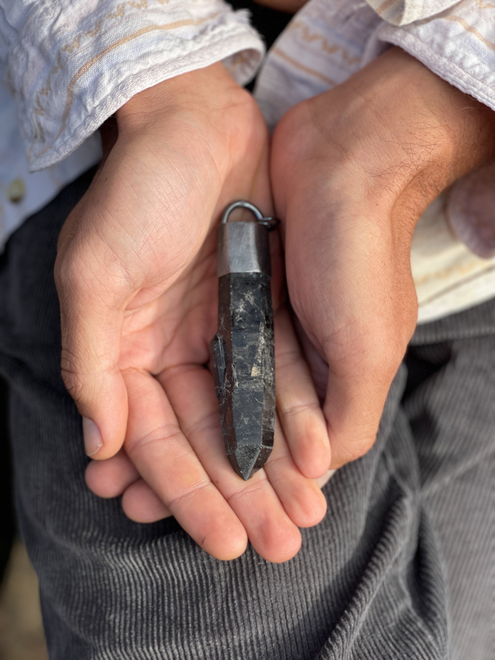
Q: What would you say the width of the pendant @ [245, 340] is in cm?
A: My estimate is 2.3 cm.
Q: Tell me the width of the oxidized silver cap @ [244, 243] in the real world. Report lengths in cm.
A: 2.0 cm or so.
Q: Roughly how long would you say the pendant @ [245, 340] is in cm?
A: Best guess, 10.1 cm.
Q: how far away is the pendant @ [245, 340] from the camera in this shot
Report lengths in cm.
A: The pendant @ [245, 340] sits about 26.0 cm away.
